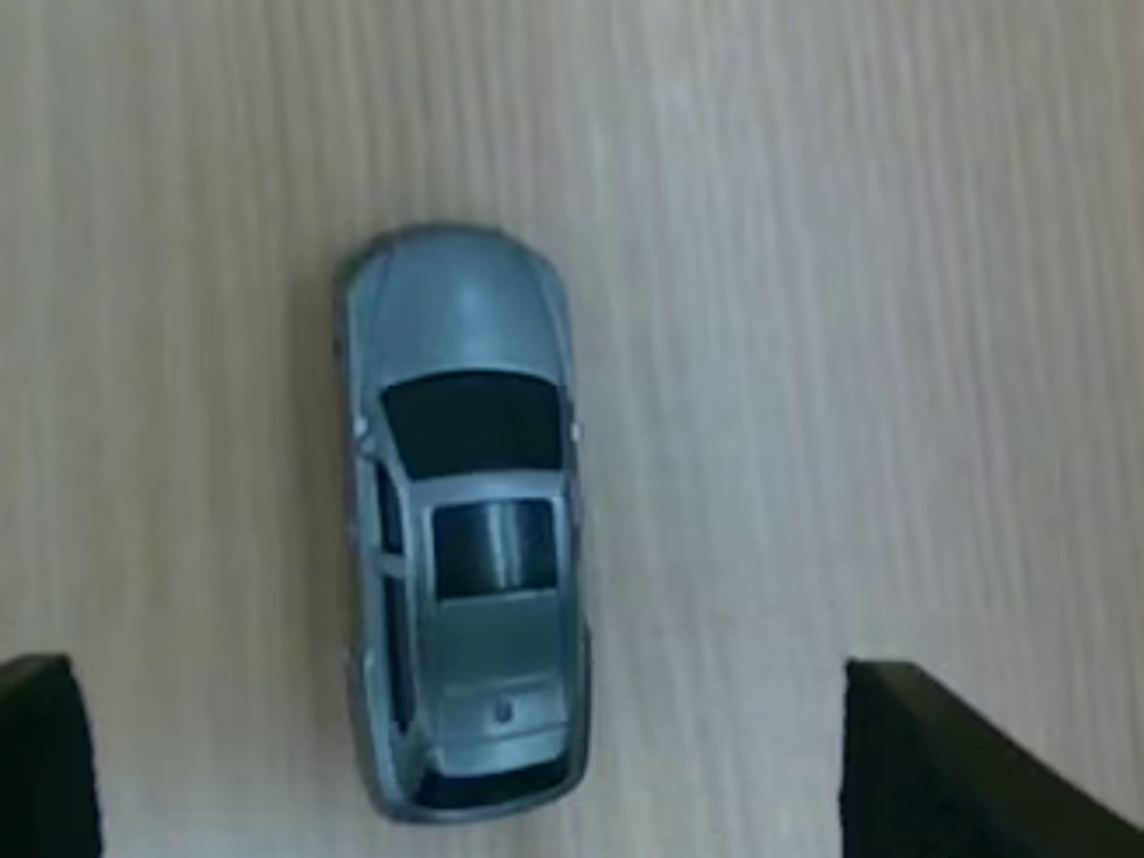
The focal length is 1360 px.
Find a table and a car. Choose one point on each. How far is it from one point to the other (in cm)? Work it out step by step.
Table: at (1065, 12), depth ≈ 19.9 cm
Car: at (463, 527), depth ≈ 14.8 cm
Offset across the image ≈ 10.7 cm
Depth offset = 19.9 - 14.8 = 5.1 cm
Total distance = sqrt(offset across the image^2 + depth offset^2) = sqrt(10.7^2 + 5.1^2) = 11.9 cm
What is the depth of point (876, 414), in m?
0.187
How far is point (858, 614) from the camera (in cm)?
18.5
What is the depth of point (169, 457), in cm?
15.9
